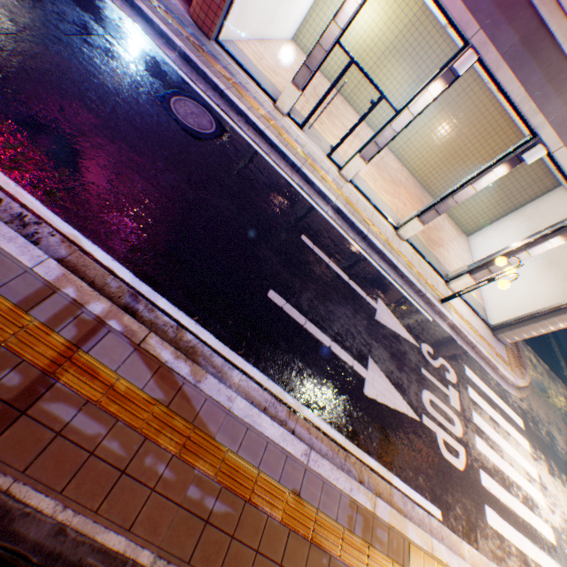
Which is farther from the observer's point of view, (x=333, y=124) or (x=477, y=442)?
(x=333, y=124)

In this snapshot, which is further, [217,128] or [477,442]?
[477,442]

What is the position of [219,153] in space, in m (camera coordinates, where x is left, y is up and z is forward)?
(1.44, 2.91, 6.36)

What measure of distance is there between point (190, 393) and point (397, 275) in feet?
24.3

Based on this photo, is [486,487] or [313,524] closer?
[313,524]

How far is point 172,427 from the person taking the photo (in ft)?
10.4

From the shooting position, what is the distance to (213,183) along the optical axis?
18.9 feet

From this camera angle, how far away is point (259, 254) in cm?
561

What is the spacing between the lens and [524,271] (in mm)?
11875

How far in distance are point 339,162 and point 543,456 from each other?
11.9 metres

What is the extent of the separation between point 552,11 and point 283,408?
938 cm

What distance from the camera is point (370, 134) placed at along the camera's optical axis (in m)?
14.4

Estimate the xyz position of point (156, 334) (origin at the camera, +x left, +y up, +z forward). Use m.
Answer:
(1.58, -0.63, 3.53)

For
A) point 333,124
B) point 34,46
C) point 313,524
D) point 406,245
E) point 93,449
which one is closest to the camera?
point 93,449

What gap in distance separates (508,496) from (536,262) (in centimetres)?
918

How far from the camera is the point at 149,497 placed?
109 inches

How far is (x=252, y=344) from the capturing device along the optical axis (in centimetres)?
456

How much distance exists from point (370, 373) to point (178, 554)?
4391 mm

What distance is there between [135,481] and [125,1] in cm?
996

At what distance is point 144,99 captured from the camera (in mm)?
5715

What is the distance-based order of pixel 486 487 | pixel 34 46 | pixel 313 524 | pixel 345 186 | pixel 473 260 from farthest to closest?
pixel 473 260, pixel 345 186, pixel 486 487, pixel 34 46, pixel 313 524

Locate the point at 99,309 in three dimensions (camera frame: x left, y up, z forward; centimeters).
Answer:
(212, -30, 327)

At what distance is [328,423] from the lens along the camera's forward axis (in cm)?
473
